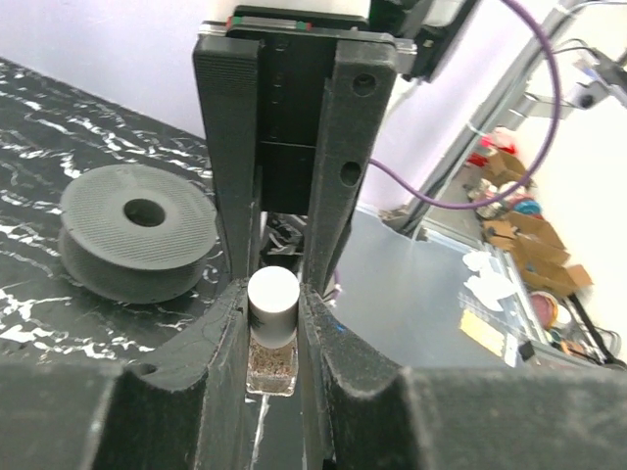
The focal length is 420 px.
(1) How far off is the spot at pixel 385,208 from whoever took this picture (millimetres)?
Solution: It's about 930 millimetres away.
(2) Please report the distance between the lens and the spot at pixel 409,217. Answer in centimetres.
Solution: Roughly 89.0 centimetres from the viewpoint.
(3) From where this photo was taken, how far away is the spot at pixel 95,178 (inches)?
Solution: I'd estimate 21.1 inches.
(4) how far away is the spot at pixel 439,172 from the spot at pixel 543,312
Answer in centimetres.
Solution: Best guess: 185.3 centimetres.
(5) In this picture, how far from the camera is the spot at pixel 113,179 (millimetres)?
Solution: I'd say 549 millimetres.
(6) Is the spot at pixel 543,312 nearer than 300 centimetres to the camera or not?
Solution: yes
